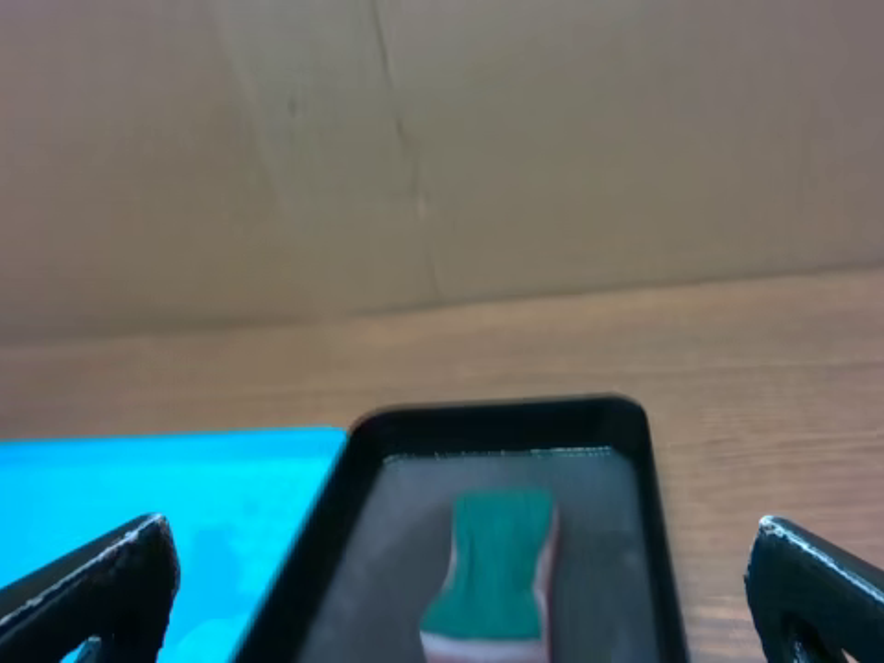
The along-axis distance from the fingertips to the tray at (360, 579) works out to 169 millimetres.
